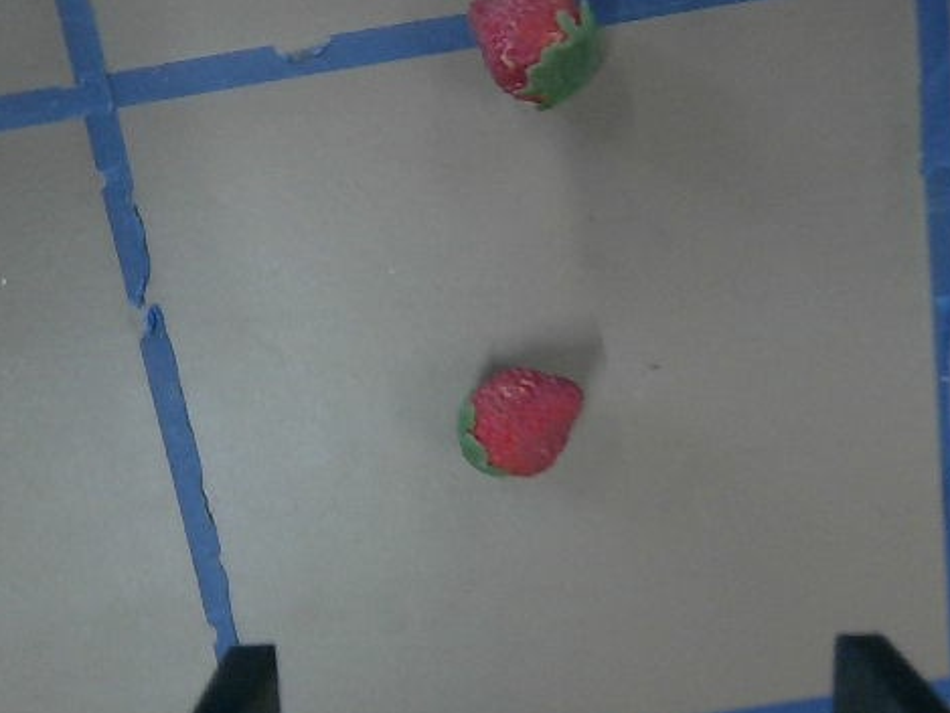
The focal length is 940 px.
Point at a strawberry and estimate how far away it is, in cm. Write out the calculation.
Position in the image: (541, 47)
Opposite edges: (487, 63), (594, 19)
Span in the image = √((594 − 487)² + (63 − 19)²) = 116 px
Real span ≈ 3.1 cm
Distance from the camera = focal length × real span / span in the image = 940 × 3.1 / 116 = 25.1 cm
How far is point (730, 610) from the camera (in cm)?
31.3
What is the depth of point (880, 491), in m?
0.304
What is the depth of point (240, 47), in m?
0.271
